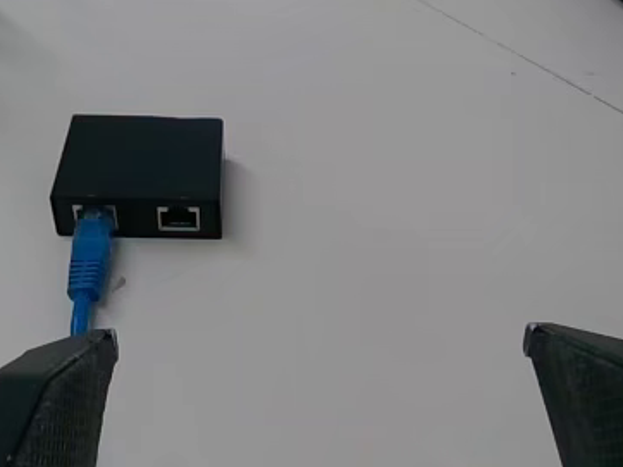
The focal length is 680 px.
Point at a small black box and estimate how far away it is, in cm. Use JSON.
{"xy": [147, 168], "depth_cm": 21.9}
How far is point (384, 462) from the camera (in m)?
0.163
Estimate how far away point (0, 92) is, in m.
0.265
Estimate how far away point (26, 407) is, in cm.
7.0
